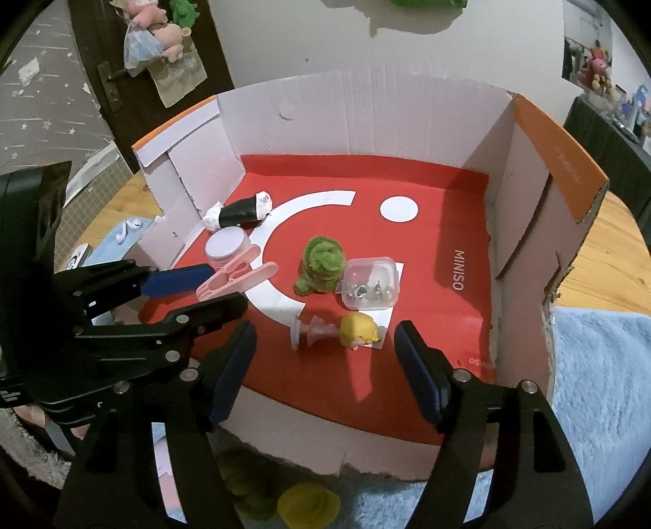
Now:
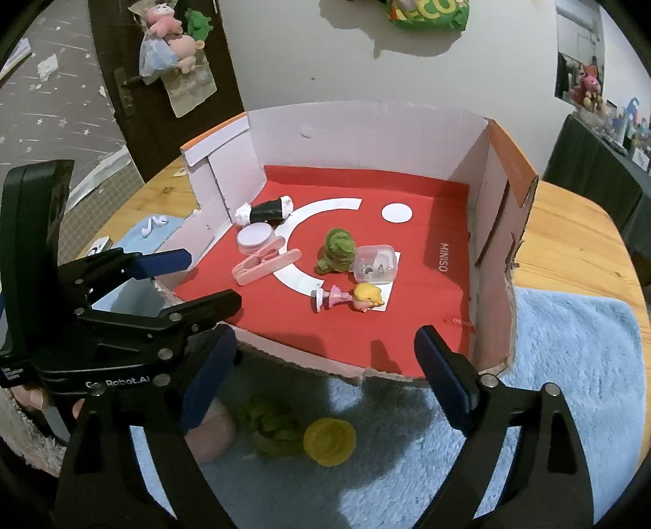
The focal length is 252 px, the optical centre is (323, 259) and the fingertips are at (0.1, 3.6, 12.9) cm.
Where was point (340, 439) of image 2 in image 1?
[322, 503]
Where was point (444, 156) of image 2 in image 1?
[458, 138]
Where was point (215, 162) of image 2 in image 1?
[177, 157]
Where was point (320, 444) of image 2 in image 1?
[299, 508]
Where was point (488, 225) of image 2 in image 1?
[516, 230]
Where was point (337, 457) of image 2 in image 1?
[318, 522]
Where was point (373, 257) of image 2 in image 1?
[368, 273]
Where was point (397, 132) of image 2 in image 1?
[397, 109]
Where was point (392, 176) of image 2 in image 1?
[394, 163]
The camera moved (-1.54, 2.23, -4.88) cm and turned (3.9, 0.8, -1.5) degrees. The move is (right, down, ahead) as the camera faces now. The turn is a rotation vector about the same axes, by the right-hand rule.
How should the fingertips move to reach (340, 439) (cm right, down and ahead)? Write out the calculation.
In image 1: (322, 503)
Lens distortion: too large to triangulate
Depth: about 11.8 cm
Right of the camera: about 1.0 cm
Down from the camera: about 10.4 cm
Offset = (right, down, depth) - fingertips = (1.0, 10.4, 11.8) - (0.1, 3.6, 12.9) = (0.9, 6.8, -1.1) cm
Between the fingers? no
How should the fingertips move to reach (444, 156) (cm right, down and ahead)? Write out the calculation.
In image 1: (458, 138)
Lens distortion: too large to triangulate
Depth: about 22.1 cm
Right of the camera: about 12.5 cm
Down from the camera: about -10.5 cm
Offset = (right, down, depth) - fingertips = (12.5, -10.5, 22.1) - (0.1, 3.6, 12.9) = (12.4, -14.1, 9.2) cm
Between the fingers? no
